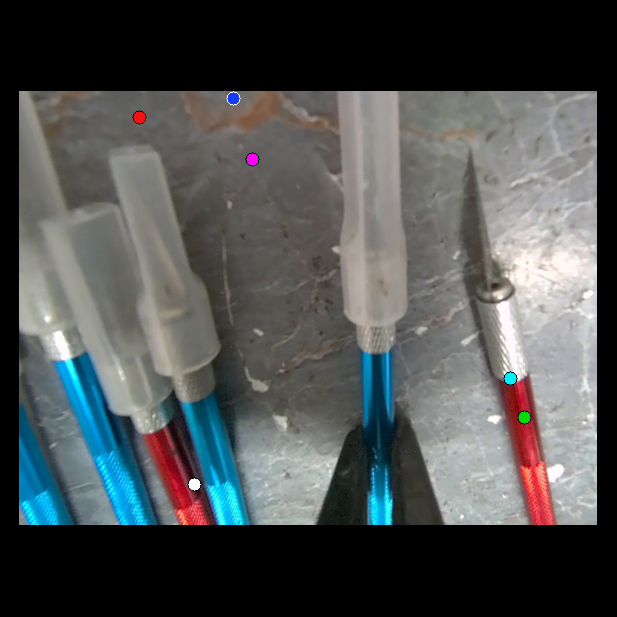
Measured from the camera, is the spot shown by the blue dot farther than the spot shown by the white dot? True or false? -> false
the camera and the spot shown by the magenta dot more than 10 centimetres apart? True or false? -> false
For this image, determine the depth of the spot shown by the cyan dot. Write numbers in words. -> seven centimetres
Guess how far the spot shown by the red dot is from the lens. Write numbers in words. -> seven centimetres
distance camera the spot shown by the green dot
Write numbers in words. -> eight centimetres
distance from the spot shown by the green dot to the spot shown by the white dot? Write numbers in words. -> nine centimetres
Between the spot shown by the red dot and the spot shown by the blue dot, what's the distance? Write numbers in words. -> two centimetres
